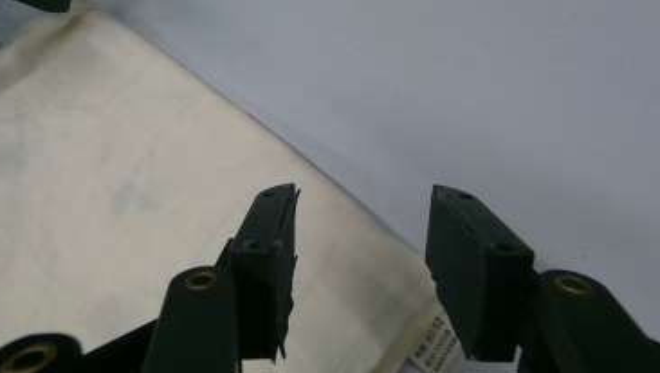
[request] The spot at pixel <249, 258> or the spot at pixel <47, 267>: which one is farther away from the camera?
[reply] spot at pixel <47, 267>
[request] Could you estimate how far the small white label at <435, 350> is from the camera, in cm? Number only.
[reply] 12.9
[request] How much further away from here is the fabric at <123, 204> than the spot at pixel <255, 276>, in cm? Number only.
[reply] 10.6
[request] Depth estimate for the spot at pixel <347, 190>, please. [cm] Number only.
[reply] 16.4
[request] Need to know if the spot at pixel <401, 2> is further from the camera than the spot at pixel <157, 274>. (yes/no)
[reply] yes
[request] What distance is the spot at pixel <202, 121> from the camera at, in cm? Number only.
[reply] 19.4
